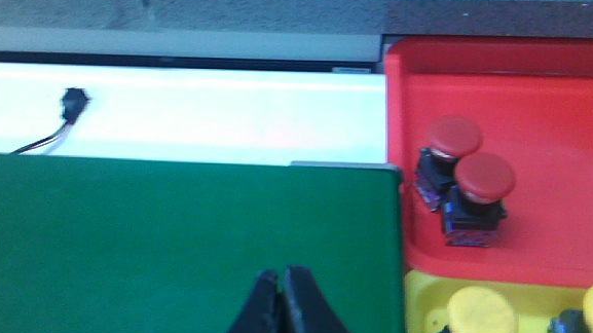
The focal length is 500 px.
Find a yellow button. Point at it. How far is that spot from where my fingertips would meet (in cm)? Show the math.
Where the fingertips would meet: pixel (292, 308), depth ≈ 11.7 cm
Yellow button: pixel (482, 316), depth ≈ 28.2 cm
Forward = object depth - fingertip depth = 28.2 - 11.7 = 16.5 cm
Right of the fingertips ≈ 10.9 cm
Down from the fingertips ≈ 4.9 cm
Straight-line distance = sqrt(forward^2 + right^2 + down^2) = sqrt(16.5^2 + 10.9^2 + 4.9^2) = 20.4 cm
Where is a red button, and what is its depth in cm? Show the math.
Location: (454, 135)
Edges: (428, 136), (481, 136)
Apparent size = 481 - 428 = 53 px
Actual size ≈ 3.6 cm
Depth = focal length * actual size / apparent size = 500 * 3.6 / 53 = 34.0 cm
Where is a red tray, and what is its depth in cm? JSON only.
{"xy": [536, 95], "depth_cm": 47.8}
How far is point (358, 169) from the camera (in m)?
0.359
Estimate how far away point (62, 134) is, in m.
0.498
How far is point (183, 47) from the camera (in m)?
0.531
